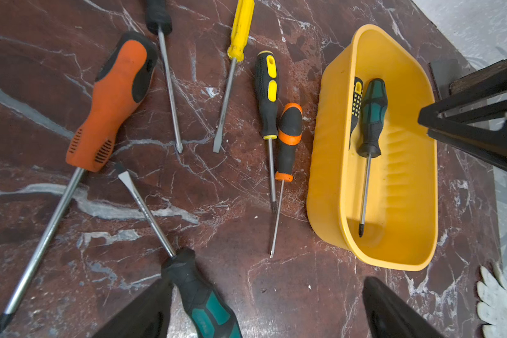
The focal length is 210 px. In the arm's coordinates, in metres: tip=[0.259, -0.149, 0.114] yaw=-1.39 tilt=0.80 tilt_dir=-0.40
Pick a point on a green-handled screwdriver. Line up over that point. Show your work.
Green-handled screwdriver: pixel (206, 304)
Where the gripper would land: (207, 250)
Error right in the picture ≈ -0.007 m
Error up in the picture ≈ -0.030 m
Picture right, in the arm's axes = (cos(yaw), sin(yaw)) = (cos(-1.39), sin(-1.39)) = (0.180, -0.984)
Picture up, in the arm's axes = (-sin(yaw), cos(yaw)) = (0.984, 0.180)
Move = error right × picture right + error up × picture up = -0.007 × (0.180, -0.984) + (-0.030) × (0.984, 0.180) = (-0.031, 0.001) m
Goal = tip + move = (0.259, -0.149) + (-0.031, 0.001) = (0.228, -0.148) m
Distance to move = √((-0.031)² + 0.001²) = 0.031 m
Lined up before moving (within 0.02 m)? 0.031 ≥ 0.02, so no
